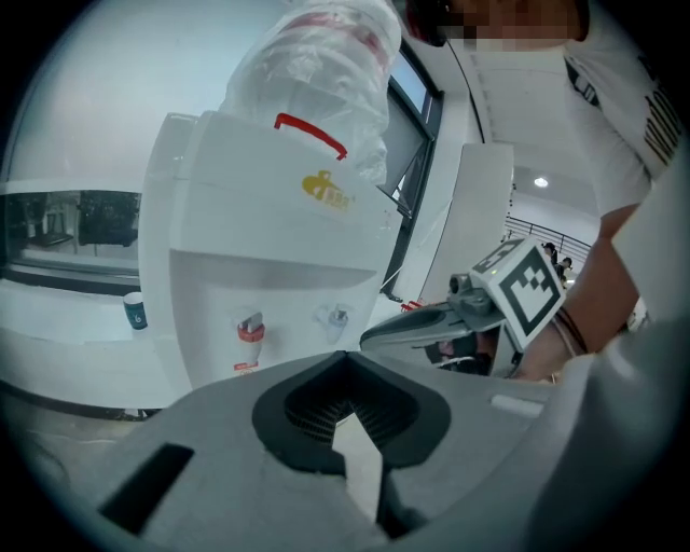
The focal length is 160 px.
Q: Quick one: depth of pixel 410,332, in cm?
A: Approximately 13.5 cm.
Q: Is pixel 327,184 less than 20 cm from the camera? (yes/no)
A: yes
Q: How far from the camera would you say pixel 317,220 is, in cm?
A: Around 14.8 cm.
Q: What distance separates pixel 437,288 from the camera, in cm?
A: Close to 115.4 cm.
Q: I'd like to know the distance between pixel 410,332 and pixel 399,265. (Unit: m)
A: Around 1.310 m, point to point.
